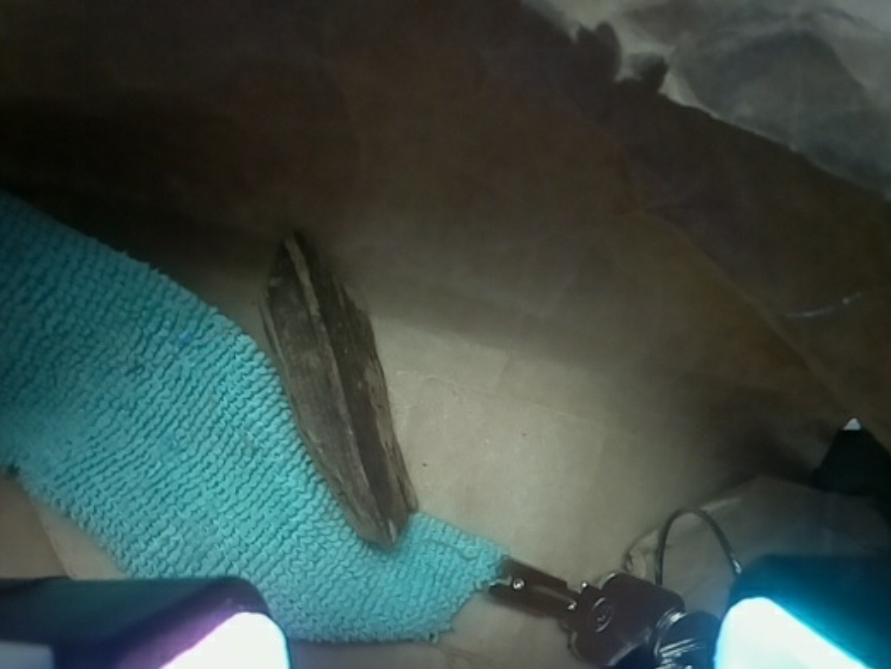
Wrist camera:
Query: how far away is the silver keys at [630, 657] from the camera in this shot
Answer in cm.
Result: 14
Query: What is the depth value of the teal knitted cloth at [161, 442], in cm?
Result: 11
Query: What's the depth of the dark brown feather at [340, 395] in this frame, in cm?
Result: 12
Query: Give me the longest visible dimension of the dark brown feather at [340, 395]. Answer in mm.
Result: 69
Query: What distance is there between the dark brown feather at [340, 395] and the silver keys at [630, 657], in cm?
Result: 9
